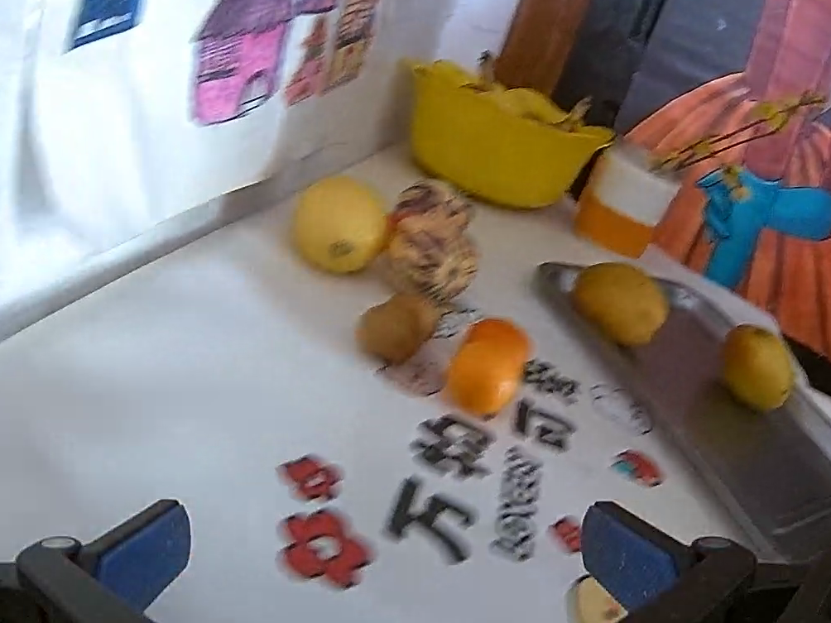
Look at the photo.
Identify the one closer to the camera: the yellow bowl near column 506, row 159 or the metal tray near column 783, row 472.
the metal tray
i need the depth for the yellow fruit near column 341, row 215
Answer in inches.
12.9 in
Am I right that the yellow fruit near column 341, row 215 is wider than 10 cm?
no
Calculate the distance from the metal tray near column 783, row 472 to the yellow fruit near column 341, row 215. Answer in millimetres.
322 mm
